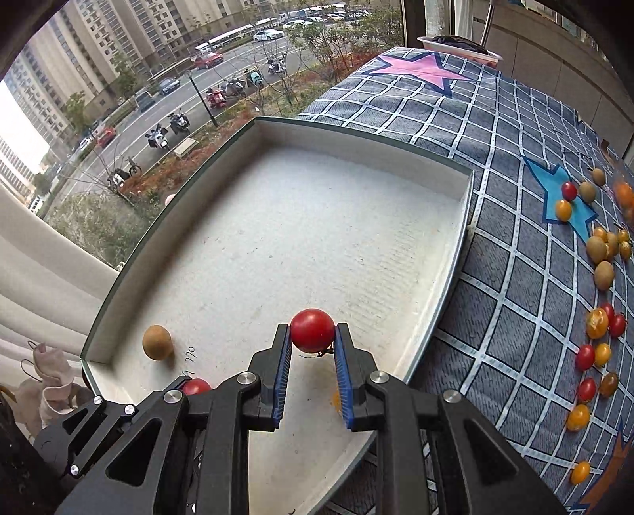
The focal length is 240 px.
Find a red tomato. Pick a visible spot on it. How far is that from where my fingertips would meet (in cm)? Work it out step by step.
Where the fingertips would meet: at (312, 338), depth ≈ 12.9 cm
Red tomato: at (311, 326), depth ≈ 11.2 cm
Forward = object depth − fingertip depth = 11.2 − 12.9 = -1.7 cm
Right of the fingertips ≈ -0.1 cm
Down from the fingertips ≈ -1.1 cm
Distance = √(forward² + right² + down²) = √((-1.7)² + (-0.1)² + (-1.1)²) = 2.0 cm
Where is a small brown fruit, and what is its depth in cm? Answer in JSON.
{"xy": [157, 340], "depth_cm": 13.8}
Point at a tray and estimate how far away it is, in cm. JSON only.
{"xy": [346, 222], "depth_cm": 17.2}
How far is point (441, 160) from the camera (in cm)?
14.7
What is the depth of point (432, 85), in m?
0.250
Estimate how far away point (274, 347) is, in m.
0.098
